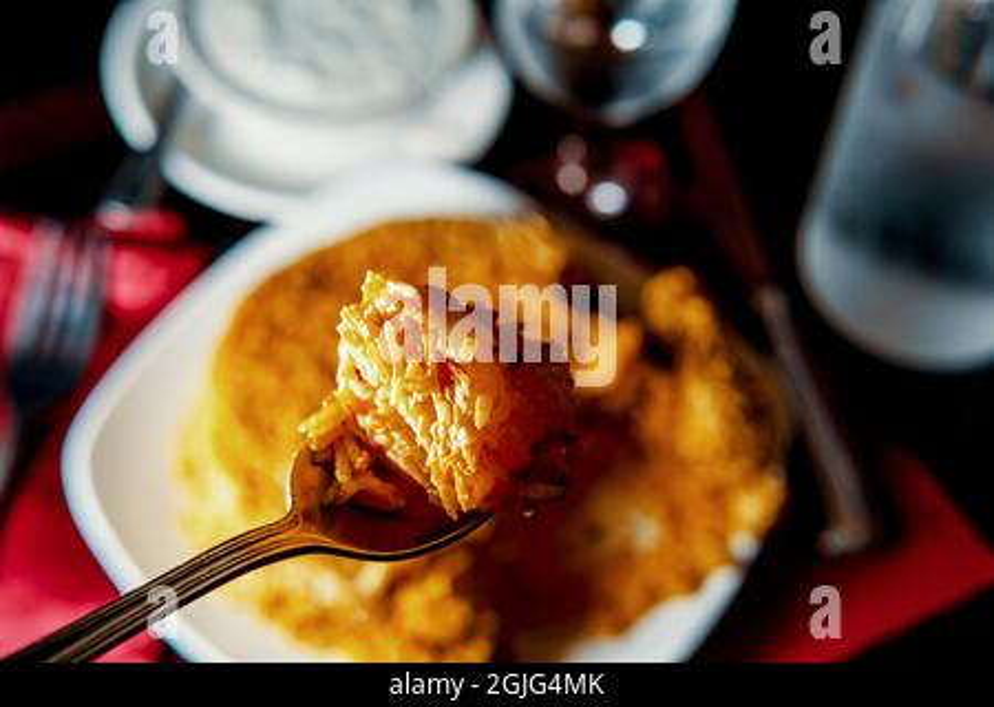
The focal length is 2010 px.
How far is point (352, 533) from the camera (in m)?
0.509
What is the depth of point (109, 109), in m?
0.843
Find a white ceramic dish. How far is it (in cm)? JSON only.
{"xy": [168, 389], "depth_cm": 73.0}
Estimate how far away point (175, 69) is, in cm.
84.1
